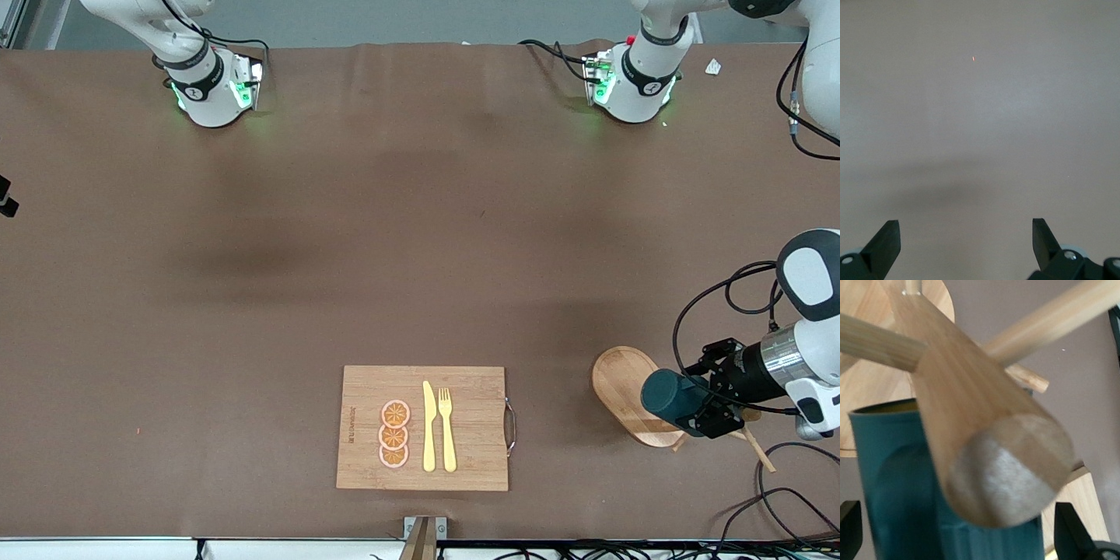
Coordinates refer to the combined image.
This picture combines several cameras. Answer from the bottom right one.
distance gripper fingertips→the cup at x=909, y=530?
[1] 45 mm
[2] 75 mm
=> 2
